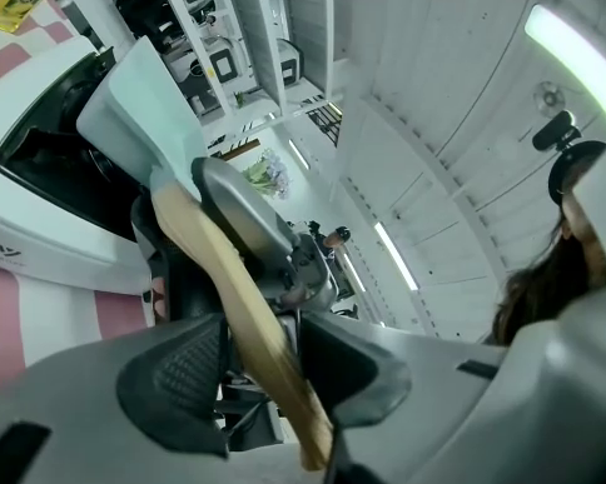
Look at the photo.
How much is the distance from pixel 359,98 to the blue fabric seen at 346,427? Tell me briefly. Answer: I don't see the blue fabric anywhere in the frame.
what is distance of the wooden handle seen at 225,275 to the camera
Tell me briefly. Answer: About 0.08 m.
